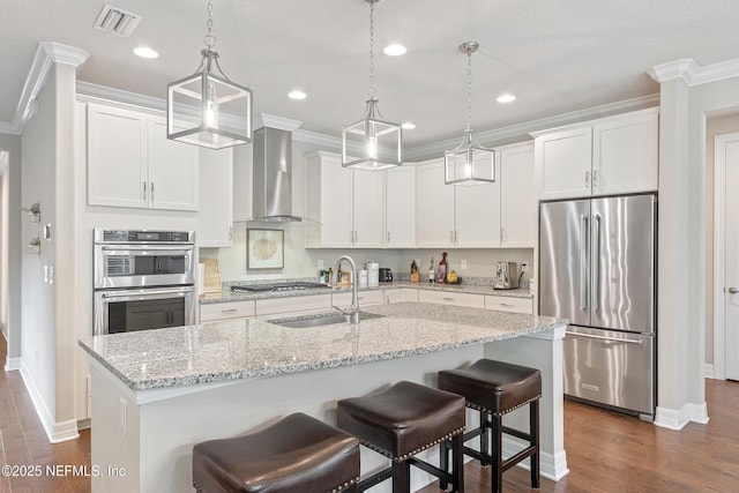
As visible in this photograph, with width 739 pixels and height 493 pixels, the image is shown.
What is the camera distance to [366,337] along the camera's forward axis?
2.15 metres

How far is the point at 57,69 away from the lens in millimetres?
3068

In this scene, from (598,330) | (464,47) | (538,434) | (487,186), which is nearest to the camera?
(538,434)

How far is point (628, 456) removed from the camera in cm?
289

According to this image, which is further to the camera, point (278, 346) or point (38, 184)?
point (38, 184)

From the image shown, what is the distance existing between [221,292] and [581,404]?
3339 millimetres

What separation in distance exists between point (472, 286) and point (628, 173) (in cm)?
208

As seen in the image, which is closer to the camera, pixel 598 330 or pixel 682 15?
pixel 682 15

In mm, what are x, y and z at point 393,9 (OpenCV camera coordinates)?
(130, -1305, 2539)

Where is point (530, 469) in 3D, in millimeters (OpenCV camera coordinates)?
(927, 1282, 2650)

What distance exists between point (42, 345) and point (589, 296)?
4421 mm

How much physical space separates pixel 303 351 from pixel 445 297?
3325 millimetres

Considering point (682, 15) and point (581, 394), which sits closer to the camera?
point (682, 15)

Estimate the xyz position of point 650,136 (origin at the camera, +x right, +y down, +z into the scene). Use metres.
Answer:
(2.17, -0.85, 3.55)

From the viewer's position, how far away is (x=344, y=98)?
4.06m

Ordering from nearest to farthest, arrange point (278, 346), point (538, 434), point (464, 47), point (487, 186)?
point (278, 346)
point (538, 434)
point (464, 47)
point (487, 186)

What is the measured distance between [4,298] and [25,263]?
124 inches

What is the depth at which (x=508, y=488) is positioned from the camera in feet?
8.25

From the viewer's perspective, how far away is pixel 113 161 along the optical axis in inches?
132

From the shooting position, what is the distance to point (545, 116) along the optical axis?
4602mm

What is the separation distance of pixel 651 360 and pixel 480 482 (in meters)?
1.82

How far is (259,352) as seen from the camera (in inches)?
71.5

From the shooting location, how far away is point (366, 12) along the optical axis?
2.57m
